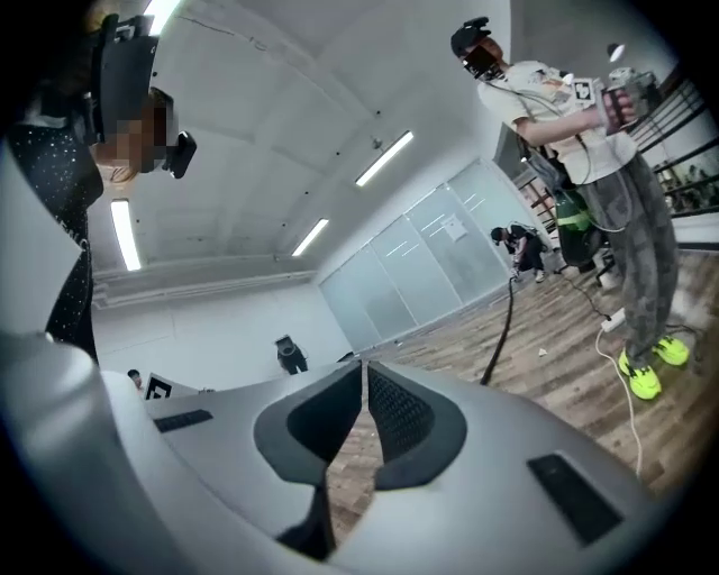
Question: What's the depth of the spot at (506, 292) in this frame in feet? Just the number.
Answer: 8.0

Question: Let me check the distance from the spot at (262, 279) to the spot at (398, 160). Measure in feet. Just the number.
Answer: 14.1

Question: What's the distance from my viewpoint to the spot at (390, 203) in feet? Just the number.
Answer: 12.4

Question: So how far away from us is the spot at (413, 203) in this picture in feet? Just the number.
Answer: 11.5

